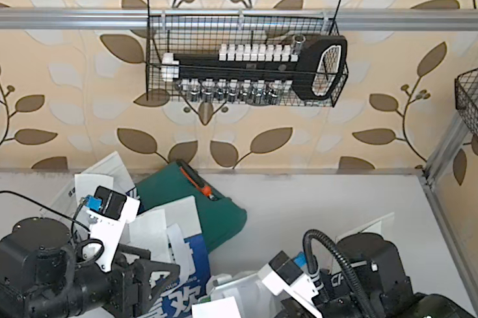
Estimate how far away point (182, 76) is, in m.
0.872
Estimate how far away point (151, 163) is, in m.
1.222
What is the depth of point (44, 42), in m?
0.997
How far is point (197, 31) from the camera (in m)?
0.935
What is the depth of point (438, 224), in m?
1.133
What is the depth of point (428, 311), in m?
0.539
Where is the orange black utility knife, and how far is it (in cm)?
(184, 167), 110.2 cm
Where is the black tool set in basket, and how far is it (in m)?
(314, 66), 0.856 m
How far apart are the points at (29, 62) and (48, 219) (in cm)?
66.3
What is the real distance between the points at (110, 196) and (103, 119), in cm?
65.3
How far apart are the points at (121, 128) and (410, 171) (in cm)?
75.5
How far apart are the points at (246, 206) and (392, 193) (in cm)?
38.2
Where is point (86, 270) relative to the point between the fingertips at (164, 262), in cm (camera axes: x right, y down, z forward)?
-8.5, 0.1, -9.2
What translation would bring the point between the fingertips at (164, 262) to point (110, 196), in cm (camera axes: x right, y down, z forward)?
-5.8, -8.3, -10.0
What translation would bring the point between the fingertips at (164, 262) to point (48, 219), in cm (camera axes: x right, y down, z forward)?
-11.5, -5.7, -14.4
